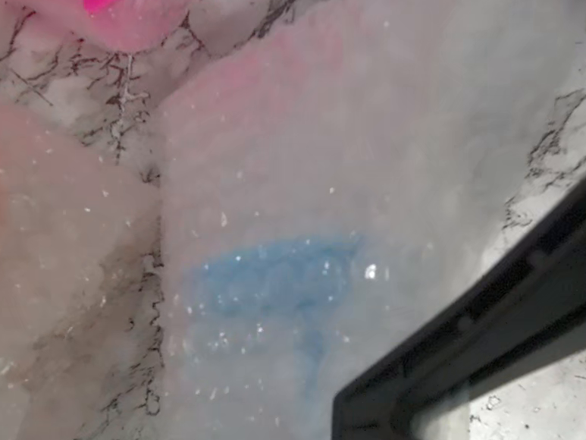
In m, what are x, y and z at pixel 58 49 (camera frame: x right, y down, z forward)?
(-0.085, -0.056, 0.200)

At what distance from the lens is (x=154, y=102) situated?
20.0cm

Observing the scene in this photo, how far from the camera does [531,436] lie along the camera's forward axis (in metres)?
0.186

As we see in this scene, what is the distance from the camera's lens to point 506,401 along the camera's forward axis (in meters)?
0.188

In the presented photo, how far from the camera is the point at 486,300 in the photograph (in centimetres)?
8.2

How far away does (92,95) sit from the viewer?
19.8 centimetres

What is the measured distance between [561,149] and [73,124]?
19.3cm

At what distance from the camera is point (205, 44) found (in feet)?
0.681

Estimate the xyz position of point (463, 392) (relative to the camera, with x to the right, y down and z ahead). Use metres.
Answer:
(0.030, 0.028, 0.084)

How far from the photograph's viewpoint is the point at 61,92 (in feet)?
0.645

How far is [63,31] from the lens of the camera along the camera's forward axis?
202mm

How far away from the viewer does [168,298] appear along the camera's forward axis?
179 millimetres

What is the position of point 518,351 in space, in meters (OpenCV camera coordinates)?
(0.039, 0.022, 0.084)
